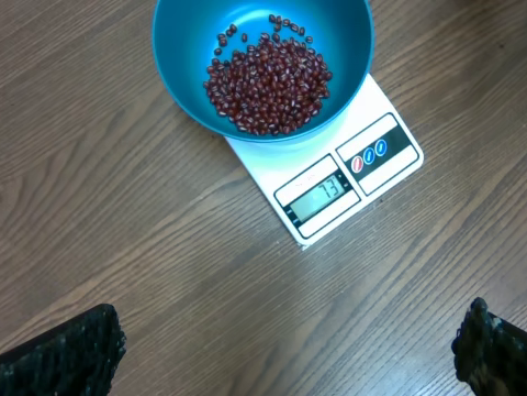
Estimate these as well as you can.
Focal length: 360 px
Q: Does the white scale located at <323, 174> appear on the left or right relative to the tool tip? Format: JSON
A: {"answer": "right"}
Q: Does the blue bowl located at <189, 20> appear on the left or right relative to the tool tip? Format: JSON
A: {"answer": "left"}
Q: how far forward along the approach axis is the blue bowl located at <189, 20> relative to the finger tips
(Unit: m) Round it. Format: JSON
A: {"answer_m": 0.27}
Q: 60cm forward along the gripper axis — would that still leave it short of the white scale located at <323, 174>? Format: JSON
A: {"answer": false}
